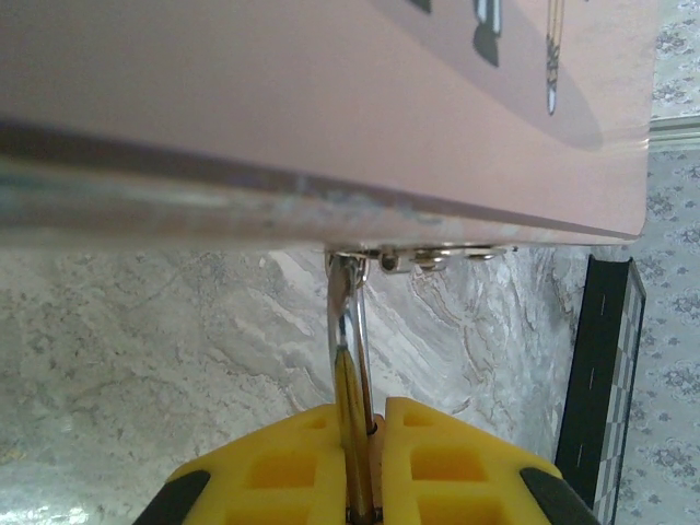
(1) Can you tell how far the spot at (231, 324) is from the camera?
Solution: Looks like 12.6cm.
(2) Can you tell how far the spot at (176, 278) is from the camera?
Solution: Looks like 11.1cm.
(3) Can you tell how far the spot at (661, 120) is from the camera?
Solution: Looks like 72.3cm.
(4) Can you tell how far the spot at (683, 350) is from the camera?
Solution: Looks like 61.1cm.
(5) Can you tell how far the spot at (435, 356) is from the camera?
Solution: Looks like 23.1cm.
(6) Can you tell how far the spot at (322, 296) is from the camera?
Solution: Looks like 15.5cm.
